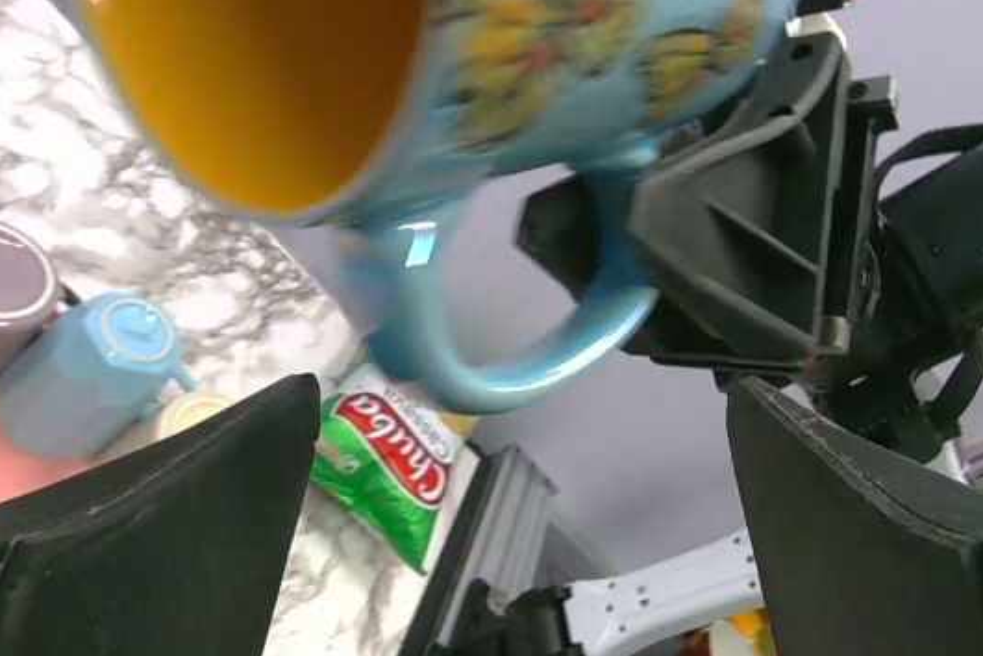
Operator: how far forward must the claw go to be level with the blue butterfly mug
Use millimeters. Digits only.
Robot: 22
Operator: I need to center on the blue butterfly mug. Shift left or right?
Robot: left
